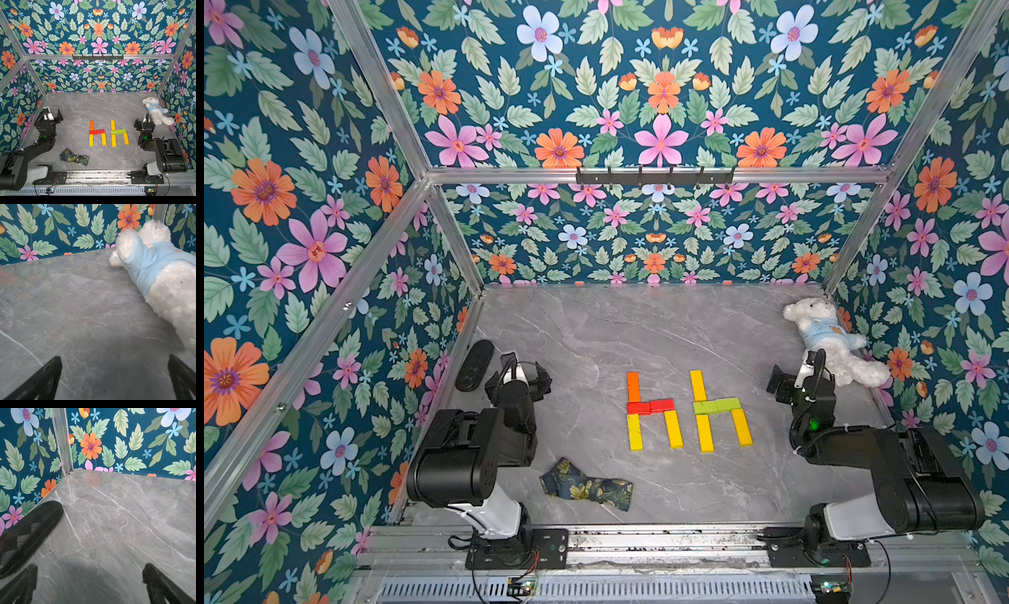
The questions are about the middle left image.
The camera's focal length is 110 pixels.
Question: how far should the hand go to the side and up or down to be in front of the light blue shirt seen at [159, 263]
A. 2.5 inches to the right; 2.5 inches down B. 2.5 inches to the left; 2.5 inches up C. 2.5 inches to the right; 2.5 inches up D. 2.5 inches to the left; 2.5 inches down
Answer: C. 2.5 inches to the right; 2.5 inches up

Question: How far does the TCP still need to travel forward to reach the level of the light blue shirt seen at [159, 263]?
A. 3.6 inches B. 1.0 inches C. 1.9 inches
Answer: A. 3.6 inches

